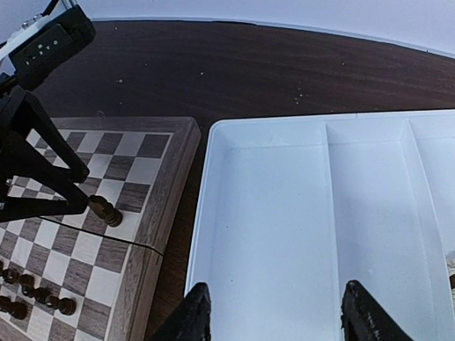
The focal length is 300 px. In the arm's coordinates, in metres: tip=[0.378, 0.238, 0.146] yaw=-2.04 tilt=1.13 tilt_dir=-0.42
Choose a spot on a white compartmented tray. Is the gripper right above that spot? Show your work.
White compartmented tray: pixel (314, 203)
Going straight down, the gripper lands at: (299, 326)
Gap right in the image ≈ 0.018 m
Gap up in the image ≈ 0.104 m
Image right, in the arm's axes = (cos(yaw), sin(yaw)) = (cos(-2.04), sin(-2.04)) = (-0.452, -0.892)
Image up, in the arm's axes = (-sin(yaw), cos(yaw)) = (0.892, -0.452)
Move = gap right × image right + gap up × image up = 0.018 × (-0.452, -0.892) + 0.104 × (0.892, -0.452) = (0.085, -0.063) m
Goal = tip + move = (0.378, 0.238) + (0.085, -0.063) = (0.463, 0.175) m
Distance to move = √(0.085² + (-0.063)²) = 0.106 m
Lined up (within 0.02 m)? 0.106 ≥ 0.02, so no
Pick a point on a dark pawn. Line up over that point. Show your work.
Dark pawn: pixel (66, 306)
Going straight down, the gripper lands at: (299, 326)
Gap right in the image ≈ -0.187 m
Gap up in the image ≈ -0.006 m, ignoring height (the point only appears above the landing spot because of the viewpoint)
Image right, in the arm's axes = (cos(yaw), sin(yaw)) = (cos(-2.04), sin(-2.04)) = (-0.452, -0.892)
Image up, in the arm's axes = (-sin(yaw), cos(yaw)) = (0.892, -0.452)
Move = gap right × image right + gap up × image up = -0.187 × (-0.452, -0.892) + (-0.006) × (0.892, -0.452) = (0.079, 0.170) m
Goal = tip + move = (0.378, 0.238) + (0.079, 0.170) = (0.457, 0.408) m
Distance to move = √(0.079² + 0.170²) = 0.187 m
Lined up to begin with (within 0.02 m)? 0.187 ≥ 0.02, so no
